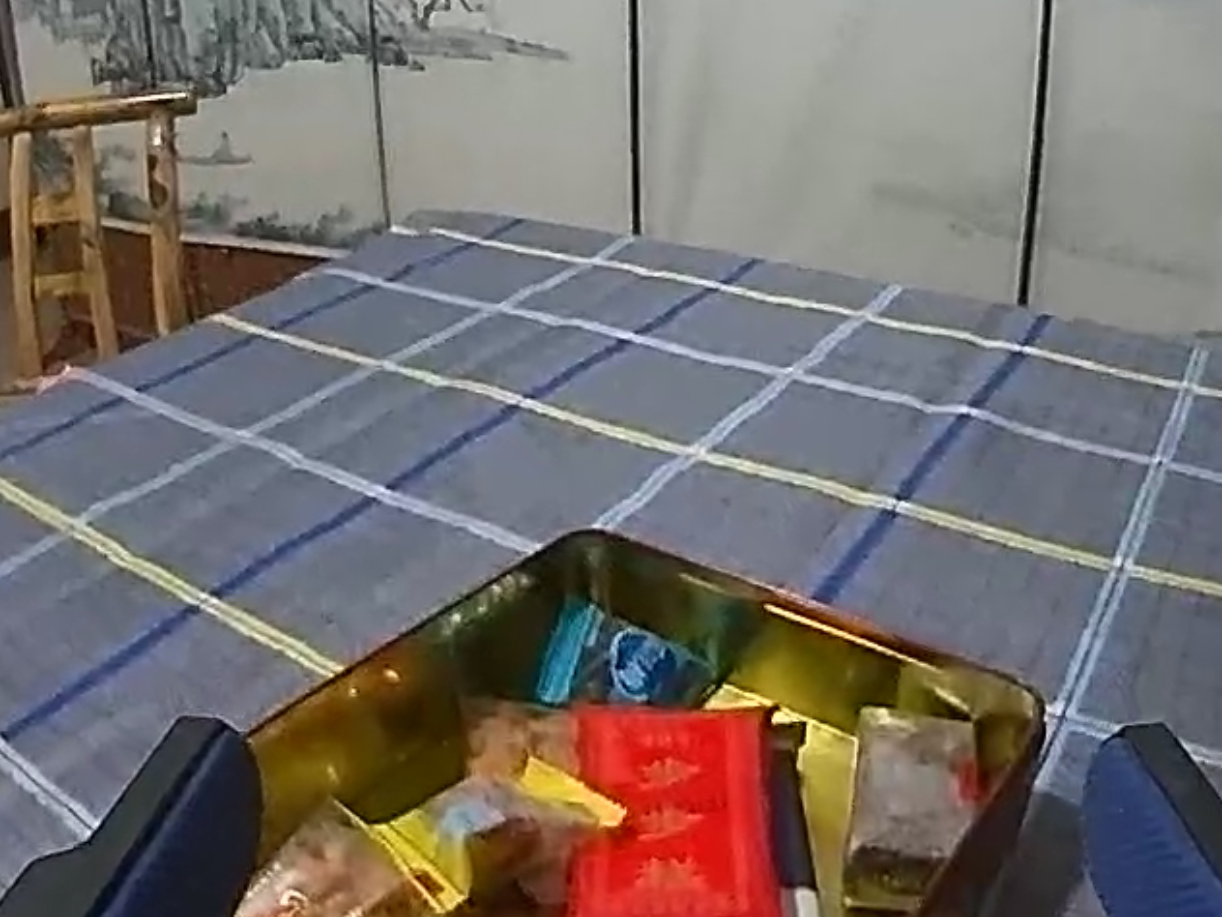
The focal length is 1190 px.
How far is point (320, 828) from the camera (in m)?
0.30
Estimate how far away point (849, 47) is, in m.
1.28
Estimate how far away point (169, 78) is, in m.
1.91
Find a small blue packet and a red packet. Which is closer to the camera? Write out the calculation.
Small blue packet: at (602, 654), depth ~ 39.0 cm
Red packet: at (666, 900), depth ~ 28.5 cm
Comparison: 28.5 < 39.0
Answer: red packet
